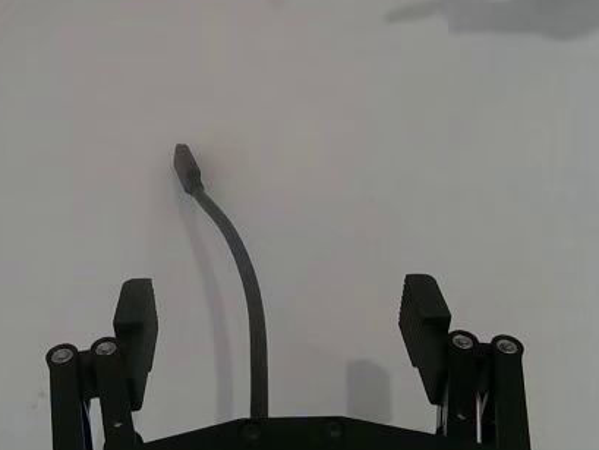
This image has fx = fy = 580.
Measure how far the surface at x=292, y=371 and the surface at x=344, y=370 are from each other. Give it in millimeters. 25 millimeters
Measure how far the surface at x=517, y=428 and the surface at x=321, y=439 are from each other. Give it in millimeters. 49 millimeters
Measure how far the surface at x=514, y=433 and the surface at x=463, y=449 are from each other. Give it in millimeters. 25 millimeters
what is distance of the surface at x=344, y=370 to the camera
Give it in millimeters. 265 millimeters
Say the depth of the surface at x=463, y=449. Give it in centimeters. 11.4 centimeters
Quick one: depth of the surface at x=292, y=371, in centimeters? 27.0 centimeters
